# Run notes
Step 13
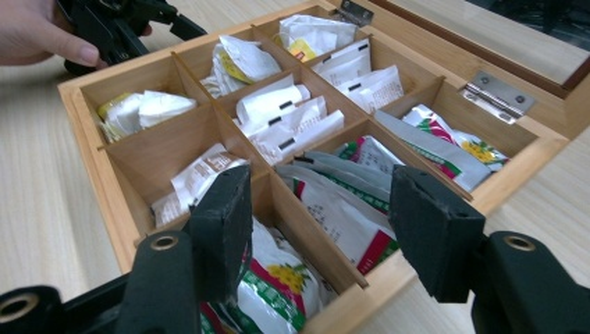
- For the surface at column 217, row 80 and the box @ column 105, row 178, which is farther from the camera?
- the surface at column 217, row 80
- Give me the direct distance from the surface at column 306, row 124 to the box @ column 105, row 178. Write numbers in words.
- twelve centimetres
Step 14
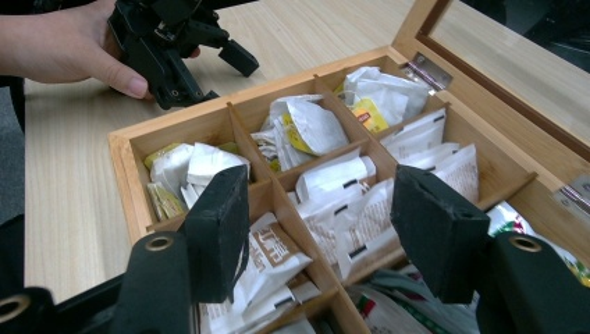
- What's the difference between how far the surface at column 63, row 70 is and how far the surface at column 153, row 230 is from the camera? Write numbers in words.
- nine centimetres
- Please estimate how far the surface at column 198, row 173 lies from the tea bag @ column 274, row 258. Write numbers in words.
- eight centimetres
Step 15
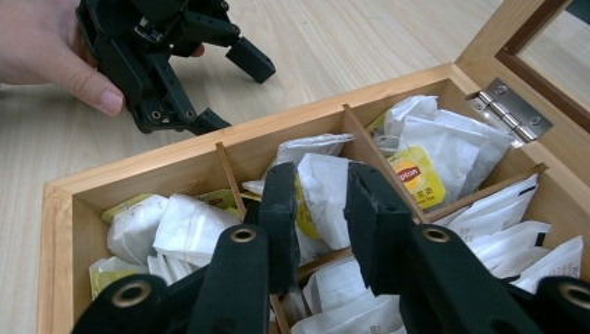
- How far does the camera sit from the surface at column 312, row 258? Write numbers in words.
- twelve centimetres
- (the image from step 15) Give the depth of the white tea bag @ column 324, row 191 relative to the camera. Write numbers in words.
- ten centimetres
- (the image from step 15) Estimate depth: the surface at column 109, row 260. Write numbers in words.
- thirteen centimetres
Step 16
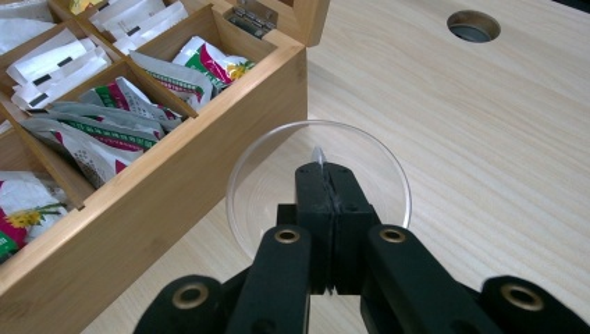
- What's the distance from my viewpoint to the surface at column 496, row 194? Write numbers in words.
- twenty-one centimetres
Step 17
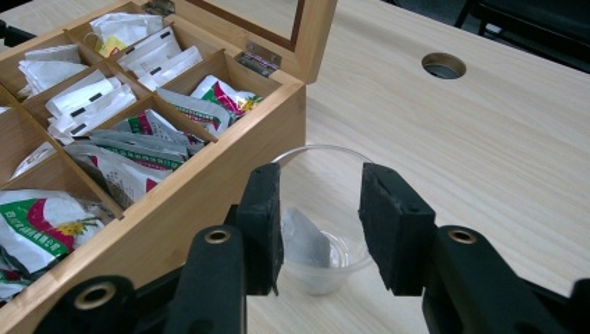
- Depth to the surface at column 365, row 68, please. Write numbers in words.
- thirty-five centimetres
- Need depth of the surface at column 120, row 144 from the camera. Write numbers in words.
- nineteen centimetres
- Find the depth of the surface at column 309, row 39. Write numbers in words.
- twenty-one centimetres
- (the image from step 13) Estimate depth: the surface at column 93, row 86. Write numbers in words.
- twenty-one centimetres
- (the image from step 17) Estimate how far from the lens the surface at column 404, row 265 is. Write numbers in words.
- eight centimetres
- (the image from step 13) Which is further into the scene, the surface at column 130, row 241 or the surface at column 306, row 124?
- the surface at column 306, row 124
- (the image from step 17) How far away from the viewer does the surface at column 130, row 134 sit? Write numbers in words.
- nineteen centimetres
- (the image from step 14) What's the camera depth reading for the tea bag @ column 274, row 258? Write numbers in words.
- sixteen centimetres
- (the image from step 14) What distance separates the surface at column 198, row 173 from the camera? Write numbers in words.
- nineteen centimetres
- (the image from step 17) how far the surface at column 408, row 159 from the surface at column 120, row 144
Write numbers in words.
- twenty-three centimetres
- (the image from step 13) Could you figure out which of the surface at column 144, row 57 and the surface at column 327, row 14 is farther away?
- the surface at column 327, row 14
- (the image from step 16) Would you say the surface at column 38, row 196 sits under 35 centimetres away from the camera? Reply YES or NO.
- YES
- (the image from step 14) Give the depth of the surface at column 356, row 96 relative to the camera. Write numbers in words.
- twenty-two centimetres
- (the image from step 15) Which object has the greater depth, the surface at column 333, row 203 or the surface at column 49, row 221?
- the surface at column 49, row 221
